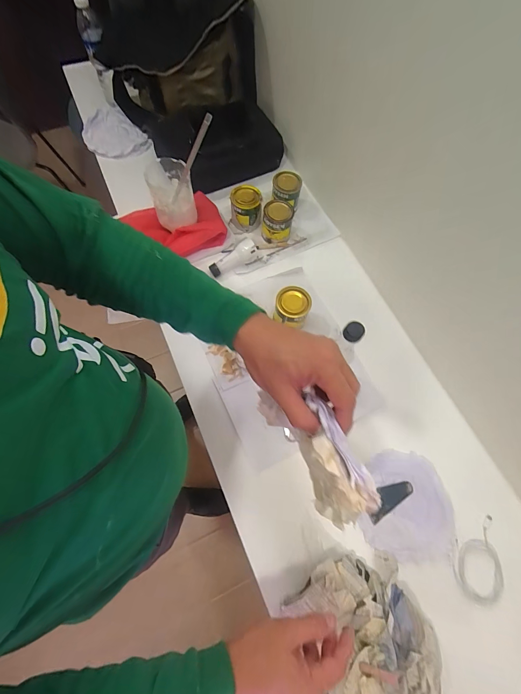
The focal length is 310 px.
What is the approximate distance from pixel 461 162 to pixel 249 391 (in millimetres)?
806

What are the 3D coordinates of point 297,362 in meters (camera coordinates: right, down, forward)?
(0.036, 0.015, 0.295)

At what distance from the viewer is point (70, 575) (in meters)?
0.26

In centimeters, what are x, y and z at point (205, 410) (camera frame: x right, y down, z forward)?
(-11.0, 12.7, 61.9)

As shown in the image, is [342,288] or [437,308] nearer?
[342,288]

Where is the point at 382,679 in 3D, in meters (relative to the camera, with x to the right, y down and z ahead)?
(0.172, 0.468, 0.433)

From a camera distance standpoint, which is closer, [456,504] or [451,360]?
[456,504]

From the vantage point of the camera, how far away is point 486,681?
0.48 meters

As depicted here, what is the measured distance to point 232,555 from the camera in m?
1.27

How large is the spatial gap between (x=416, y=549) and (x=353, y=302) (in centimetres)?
49.4

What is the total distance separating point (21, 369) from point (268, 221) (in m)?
0.61

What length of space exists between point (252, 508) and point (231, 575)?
3.006 ft

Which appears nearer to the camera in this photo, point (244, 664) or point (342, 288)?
point (244, 664)

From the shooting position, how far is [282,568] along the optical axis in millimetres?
525

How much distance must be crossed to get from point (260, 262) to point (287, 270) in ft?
0.22

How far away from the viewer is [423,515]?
546mm

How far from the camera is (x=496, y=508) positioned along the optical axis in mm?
572

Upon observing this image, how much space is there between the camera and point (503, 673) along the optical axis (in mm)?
482

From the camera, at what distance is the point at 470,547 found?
1.778 ft

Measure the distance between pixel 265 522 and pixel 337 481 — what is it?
1.092ft

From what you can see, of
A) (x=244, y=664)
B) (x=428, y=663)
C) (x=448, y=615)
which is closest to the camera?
(x=244, y=664)

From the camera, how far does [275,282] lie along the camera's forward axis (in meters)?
0.73

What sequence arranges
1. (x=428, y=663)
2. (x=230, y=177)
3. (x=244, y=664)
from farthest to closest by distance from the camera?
(x=230, y=177) → (x=428, y=663) → (x=244, y=664)
